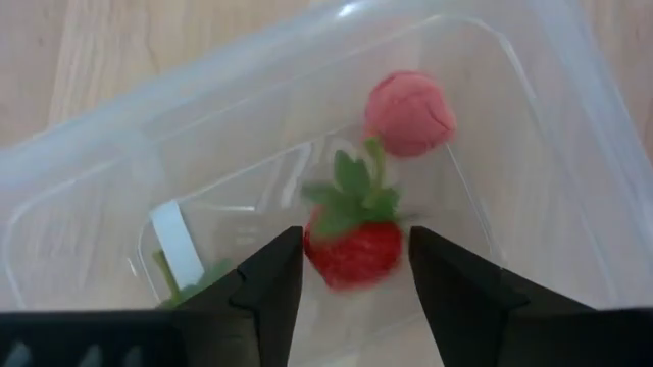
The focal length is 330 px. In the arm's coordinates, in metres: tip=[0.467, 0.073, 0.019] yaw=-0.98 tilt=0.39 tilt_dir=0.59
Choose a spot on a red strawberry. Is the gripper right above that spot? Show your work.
Red strawberry: at (351, 253)
Going straight down, the gripper lands at: (359, 244)
Error right in the picture ≈ -0.002 m
Error up in the picture ≈ -0.003 m
Picture right, in the arm's axes = (cos(yaw), sin(yaw)) = (cos(-0.98), sin(-0.98)) = (0.557, -0.830)
Picture up, in the arm's axes = (-sin(yaw), cos(yaw)) = (0.830, 0.557)
Move = error right × picture right + error up × picture up = -0.002 × (0.557, -0.830) + (-0.003) × (0.830, 0.557) = (-0.004, 0.000) m
Target = tip + move = (0.467, 0.073) + (-0.004, 0.000) = (0.463, 0.073) m
Length of the move = √((-0.004)² + 0.000²) = 0.004 m
Lined up (within 0.02 m)? 0.004 < 0.02, so yes
